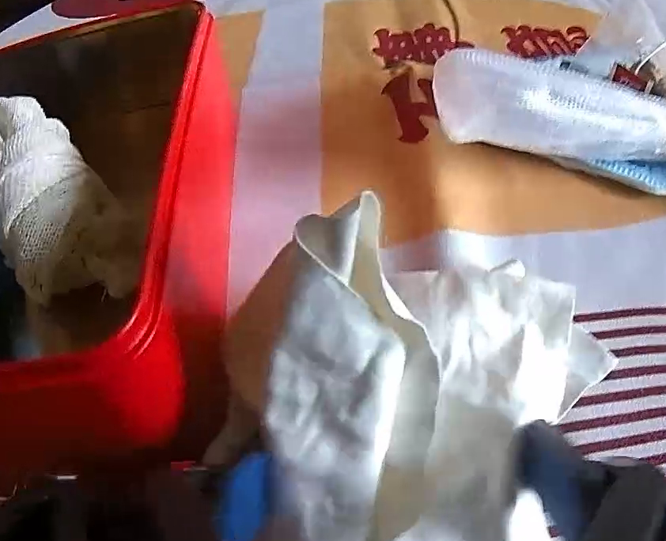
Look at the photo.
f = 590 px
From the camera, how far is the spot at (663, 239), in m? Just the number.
0.202
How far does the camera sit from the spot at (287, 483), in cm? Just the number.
11.8
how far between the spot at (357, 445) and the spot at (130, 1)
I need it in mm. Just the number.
417
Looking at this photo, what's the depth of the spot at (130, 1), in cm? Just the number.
41.2
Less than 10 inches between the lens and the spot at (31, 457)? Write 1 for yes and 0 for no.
1
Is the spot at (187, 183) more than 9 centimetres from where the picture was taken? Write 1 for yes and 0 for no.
1
